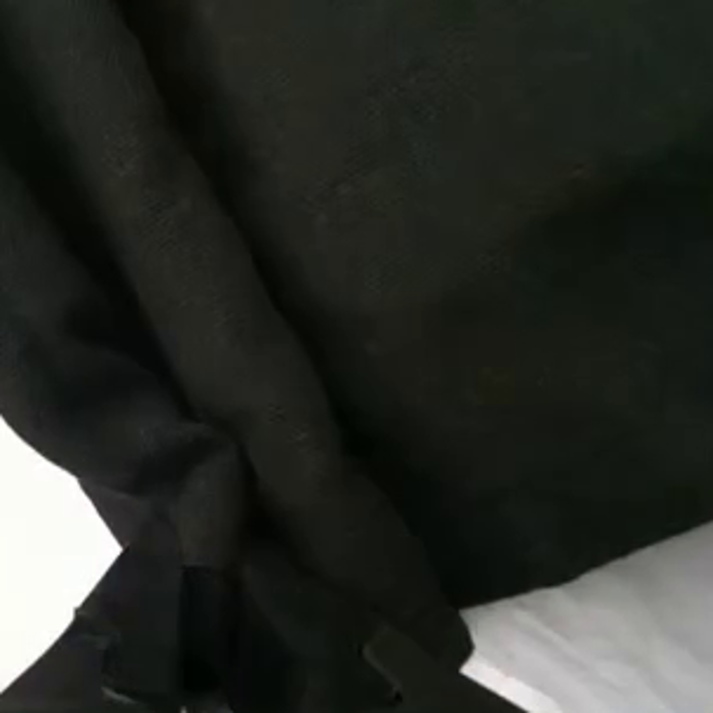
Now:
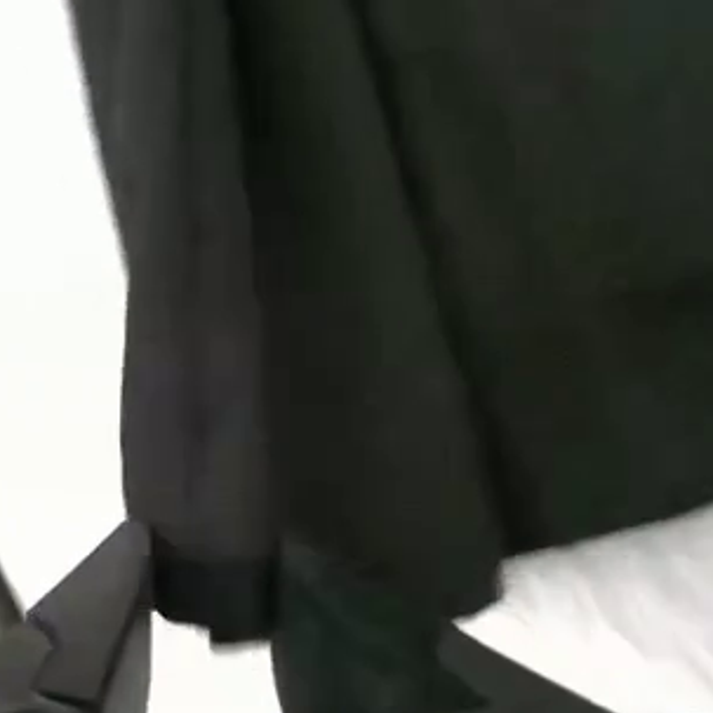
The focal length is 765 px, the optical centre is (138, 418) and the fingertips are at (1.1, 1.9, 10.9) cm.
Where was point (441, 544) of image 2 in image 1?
[373, 559]
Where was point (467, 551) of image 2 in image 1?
[403, 574]
